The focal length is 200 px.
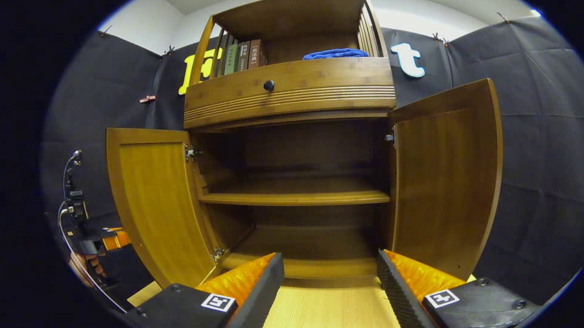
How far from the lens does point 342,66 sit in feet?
0.42

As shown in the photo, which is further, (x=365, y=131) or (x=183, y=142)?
(x=365, y=131)

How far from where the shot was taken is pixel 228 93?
0.491 feet

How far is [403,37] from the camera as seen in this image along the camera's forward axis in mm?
285

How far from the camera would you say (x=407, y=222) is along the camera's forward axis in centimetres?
11.0

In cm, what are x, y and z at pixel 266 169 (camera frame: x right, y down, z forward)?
(-3.9, 1.0, 29.1)

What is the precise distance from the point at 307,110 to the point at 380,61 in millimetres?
75

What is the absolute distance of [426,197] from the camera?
3.38 inches

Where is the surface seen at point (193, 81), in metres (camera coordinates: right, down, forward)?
(-0.106, -0.095, 0.165)

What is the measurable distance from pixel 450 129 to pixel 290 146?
23.2cm

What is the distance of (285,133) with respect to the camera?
28.3 cm

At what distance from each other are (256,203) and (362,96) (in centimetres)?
13.3

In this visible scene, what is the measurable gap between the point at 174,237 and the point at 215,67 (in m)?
0.21

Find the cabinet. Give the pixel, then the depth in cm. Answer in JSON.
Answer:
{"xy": [295, 97], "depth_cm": 13.8}

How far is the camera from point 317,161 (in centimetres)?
27.7

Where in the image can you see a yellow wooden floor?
[330,326]

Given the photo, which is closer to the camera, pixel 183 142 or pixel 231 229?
pixel 183 142

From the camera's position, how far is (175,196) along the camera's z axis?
0.479 feet

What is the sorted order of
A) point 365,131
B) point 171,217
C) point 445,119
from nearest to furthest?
point 445,119
point 171,217
point 365,131
